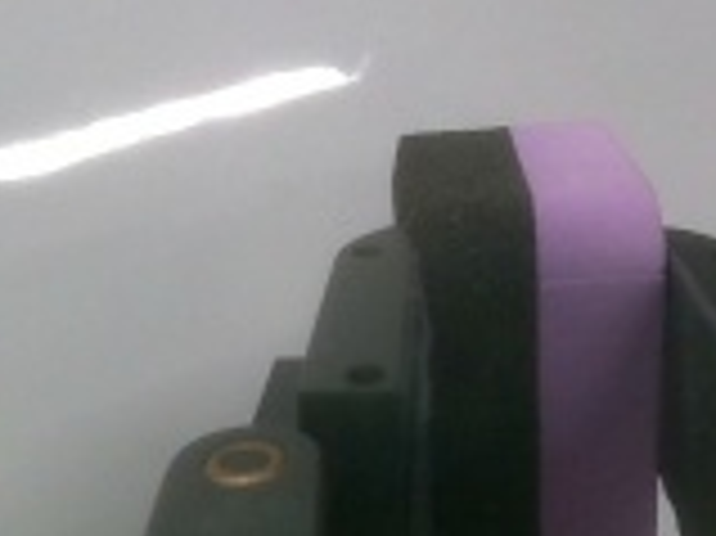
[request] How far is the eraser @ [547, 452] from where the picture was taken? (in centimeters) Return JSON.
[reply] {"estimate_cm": 9.9}
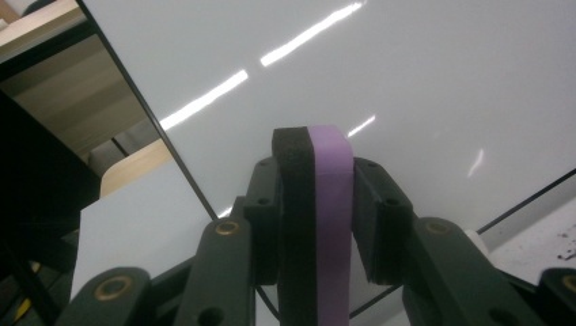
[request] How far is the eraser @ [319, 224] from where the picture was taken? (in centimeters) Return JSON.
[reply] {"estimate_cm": 10.0}
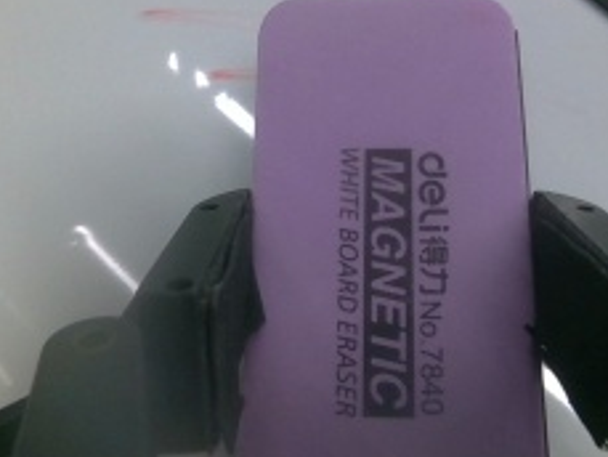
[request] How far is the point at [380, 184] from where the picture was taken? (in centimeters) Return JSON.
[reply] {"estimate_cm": 9.0}
